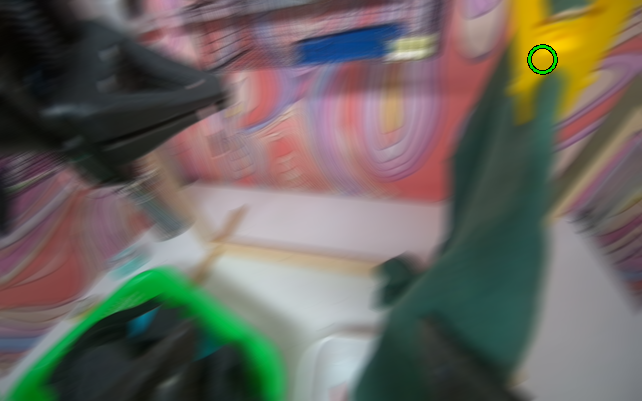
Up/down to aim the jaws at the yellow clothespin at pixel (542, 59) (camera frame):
Up
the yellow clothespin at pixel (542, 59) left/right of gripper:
Right
